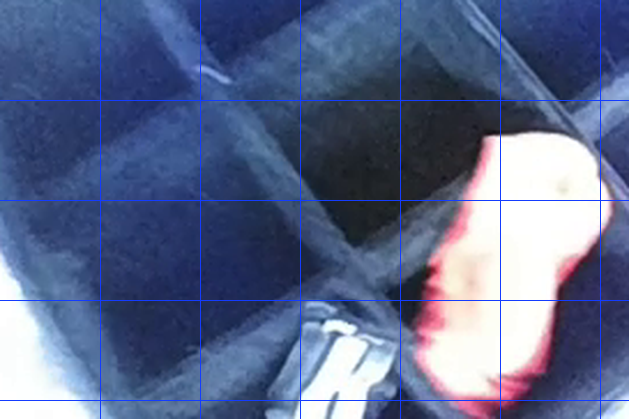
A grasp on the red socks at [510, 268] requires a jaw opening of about 0.04 m.
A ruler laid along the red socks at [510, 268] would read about 0.09 m.
